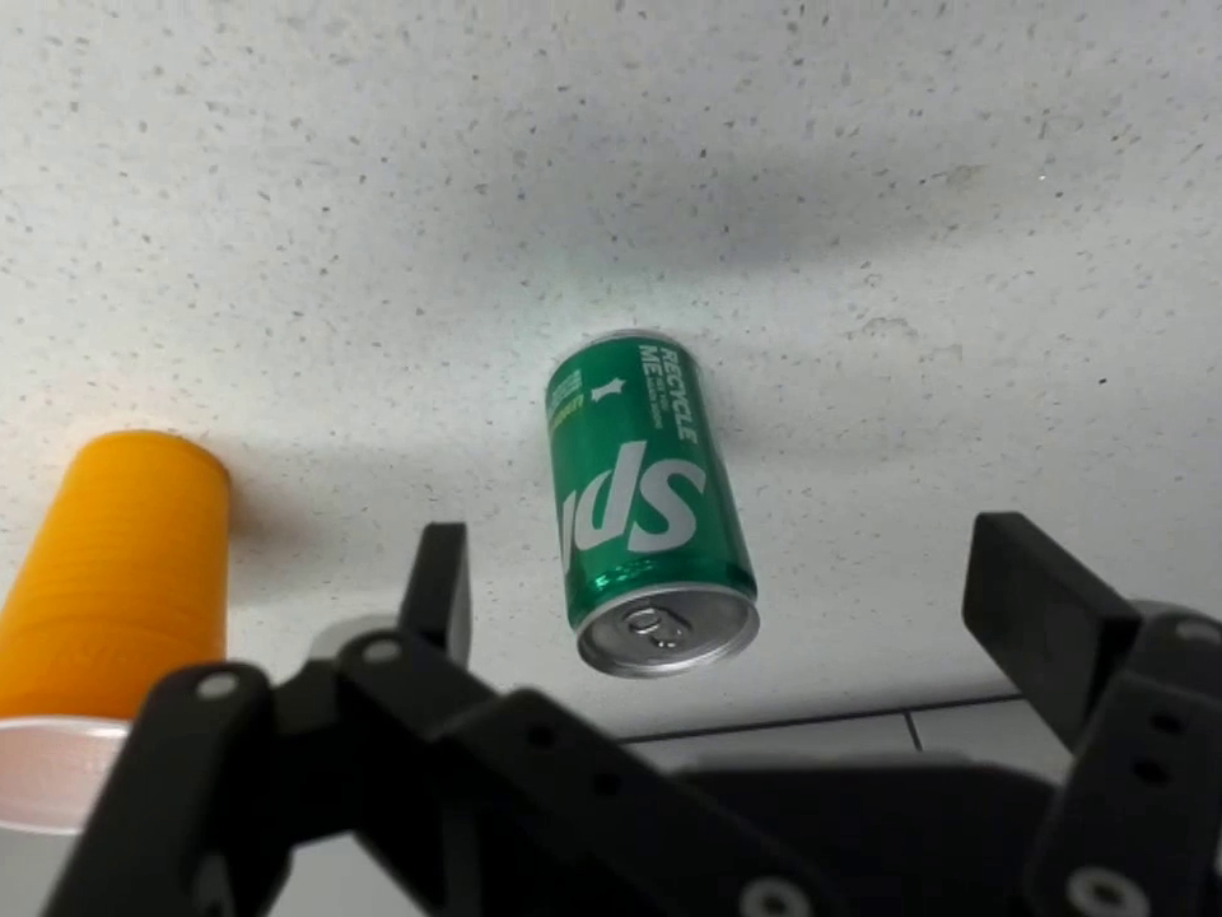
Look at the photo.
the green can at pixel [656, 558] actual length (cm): 11.1
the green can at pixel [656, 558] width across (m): 0.053
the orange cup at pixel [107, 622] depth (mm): 276
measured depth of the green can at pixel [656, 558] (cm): 25.9
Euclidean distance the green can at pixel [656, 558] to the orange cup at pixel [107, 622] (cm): 16.3
